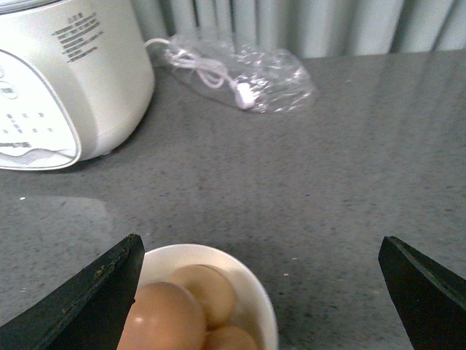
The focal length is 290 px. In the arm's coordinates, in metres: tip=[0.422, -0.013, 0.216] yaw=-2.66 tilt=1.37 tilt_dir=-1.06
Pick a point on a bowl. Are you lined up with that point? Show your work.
Bowl: at (255, 298)
Spot straight below the gripper: (263, 341)
Gap right in the image ≈ -0.003 m
Gap up in the image ≈ 0.024 m
Image right, in the arm's axes = (cos(yaw), sin(yaw)) = (cos(-2.66), sin(-2.66)) = (-0.886, -0.463)
Image up, in the arm's axes = (-sin(yaw), cos(yaw)) = (0.463, -0.886)
Move = gap right × image right + gap up × image up = -0.003 × (-0.886, -0.463) + 0.024 × (0.463, -0.886) = (0.014, -0.020) m
Target = tip + move = (0.422, -0.013) + (0.014, -0.020) = (0.436, -0.033) m
Distance to move = √(0.014² + (-0.020)²) = 0.024 m
Lined up (within 0.02 m)? 0.024 ≥ 0.02, so no
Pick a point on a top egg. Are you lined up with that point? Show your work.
Top egg: at (164, 321)
Spot straight below the gripper: (263, 341)
Gap right in the image ≈ -0.045 m
Gap up in the image ≈ -0.004 m
Image right, in the arm's axes = (cos(yaw), sin(yaw)) = (cos(-2.66), sin(-2.66)) = (-0.886, -0.463)
Image up, in the arm's axes = (-sin(yaw), cos(yaw)) = (0.463, -0.886)
Move = gap right × image right + gap up × image up = -0.045 × (-0.886, -0.463) + (-0.004) × (0.463, -0.886) = (0.038, 0.024) m
Target = tip + move = (0.422, -0.013) + (0.038, 0.024) = (0.460, 0.011) m
Distance to move = √(0.038² + 0.024²) = 0.045 m
Lined up (within 0.02 m)? 0.045 ≥ 0.02, so no
